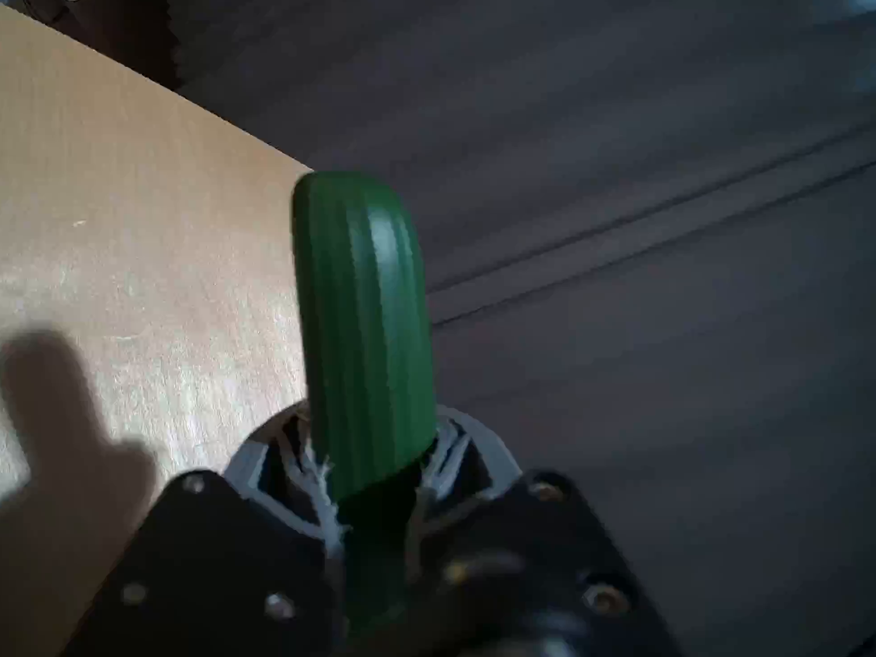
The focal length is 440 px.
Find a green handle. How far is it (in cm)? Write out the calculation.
Position in the image: (359, 270)
Edges: (349, 173), (381, 481)
Apparent span = √((381 - 349)² + (481 - 173)²) = 310 px
Physical span ≈ 6.7 cm
Distance from the camera = focal length · physical span / apparent span = 440 · 6.7 / 310 = 9.5 cm
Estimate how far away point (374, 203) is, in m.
0.095
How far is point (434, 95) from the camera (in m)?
1.070
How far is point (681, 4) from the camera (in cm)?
86.5
